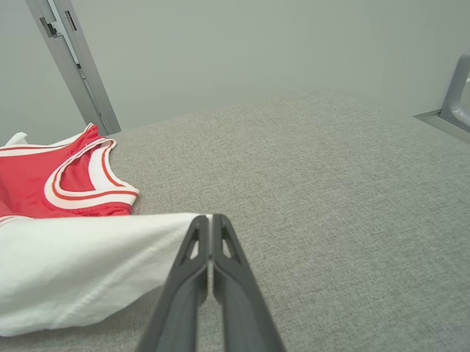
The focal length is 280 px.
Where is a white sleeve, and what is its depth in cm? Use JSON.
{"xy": [67, 267], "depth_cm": 12.4}
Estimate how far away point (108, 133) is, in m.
0.666
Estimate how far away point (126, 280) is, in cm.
12.2
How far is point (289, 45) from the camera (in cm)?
62.1
